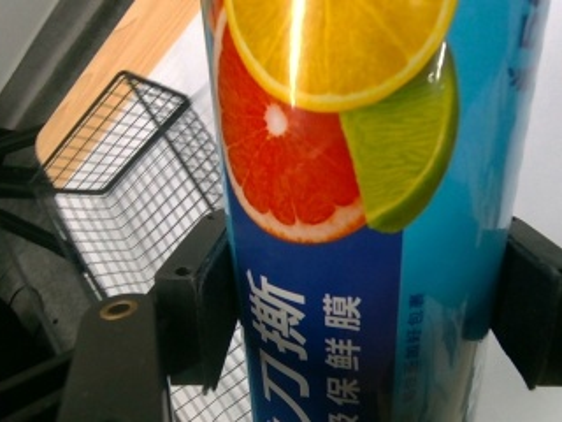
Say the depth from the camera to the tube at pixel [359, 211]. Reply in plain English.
Somewhere near 5.9 cm.
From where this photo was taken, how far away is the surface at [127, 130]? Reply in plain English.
About 40.4 cm.
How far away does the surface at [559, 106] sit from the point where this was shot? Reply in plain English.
About 23.5 cm.
